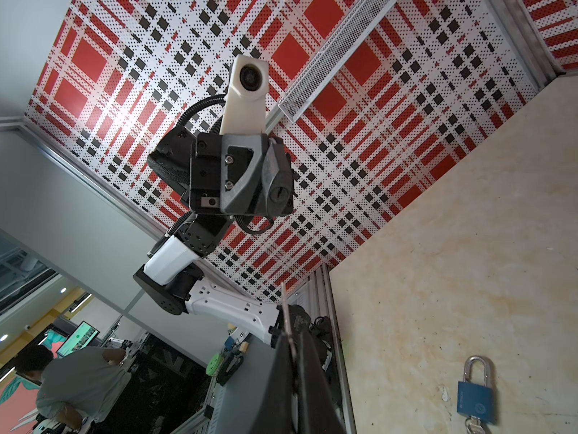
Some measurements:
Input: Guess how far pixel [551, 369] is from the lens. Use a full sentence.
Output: From the viewpoint of this photo, pixel [551, 369] is 277 millimetres away.
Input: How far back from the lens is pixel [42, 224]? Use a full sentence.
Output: The camera is separated from pixel [42, 224] by 812 millimetres.
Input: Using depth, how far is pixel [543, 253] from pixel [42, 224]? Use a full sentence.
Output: From pixel [543, 253] to pixel [42, 224] it is 1276 millimetres.
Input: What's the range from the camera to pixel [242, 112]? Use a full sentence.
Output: Pixel [242, 112] lies at roughly 242 millimetres from the camera.
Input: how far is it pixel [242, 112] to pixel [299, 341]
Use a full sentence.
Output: The 3D distance between pixel [242, 112] and pixel [299, 341] comes to 214 millimetres.
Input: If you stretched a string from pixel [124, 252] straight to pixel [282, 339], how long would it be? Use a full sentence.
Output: The vector from pixel [124, 252] to pixel [282, 339] has a length of 956 millimetres.
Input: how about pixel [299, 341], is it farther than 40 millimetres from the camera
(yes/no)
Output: yes
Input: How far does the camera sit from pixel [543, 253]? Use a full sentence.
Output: The photo places pixel [543, 253] at a depth of 353 millimetres.
